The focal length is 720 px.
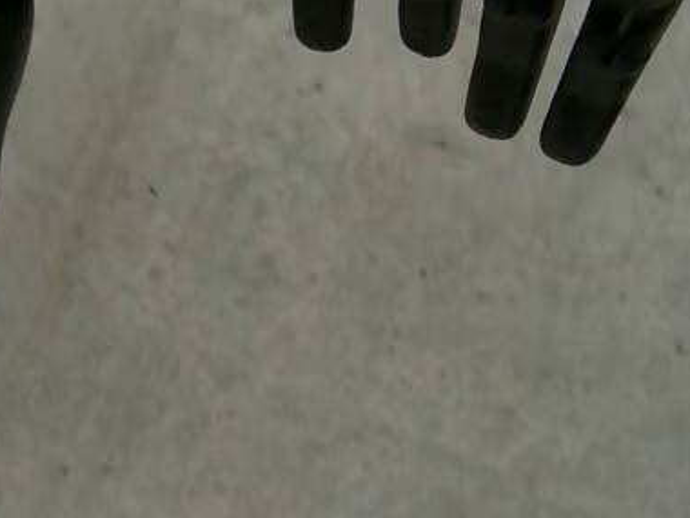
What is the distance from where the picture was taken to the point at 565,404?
0.65 meters

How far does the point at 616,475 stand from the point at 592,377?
0.09 metres

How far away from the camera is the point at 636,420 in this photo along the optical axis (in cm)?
65.0

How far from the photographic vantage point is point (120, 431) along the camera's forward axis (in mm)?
640

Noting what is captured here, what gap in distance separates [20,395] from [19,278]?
110mm

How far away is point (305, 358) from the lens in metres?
0.65

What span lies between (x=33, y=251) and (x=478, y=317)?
420 millimetres

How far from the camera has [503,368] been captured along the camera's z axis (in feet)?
2.15

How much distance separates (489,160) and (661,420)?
280 millimetres

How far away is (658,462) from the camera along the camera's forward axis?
2.119 ft

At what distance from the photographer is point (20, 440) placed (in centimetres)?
63.7

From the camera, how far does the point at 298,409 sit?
646 mm

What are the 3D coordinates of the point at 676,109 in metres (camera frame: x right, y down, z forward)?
(0.300, -0.134, 0.684)

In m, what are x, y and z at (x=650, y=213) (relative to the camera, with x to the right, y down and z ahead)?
(0.276, -0.040, 0.673)

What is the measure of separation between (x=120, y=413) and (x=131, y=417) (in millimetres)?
11

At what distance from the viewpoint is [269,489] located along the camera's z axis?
63.6 centimetres

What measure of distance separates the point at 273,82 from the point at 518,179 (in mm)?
244

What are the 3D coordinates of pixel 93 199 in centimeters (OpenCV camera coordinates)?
(-23.8, -5.7, 66.7)
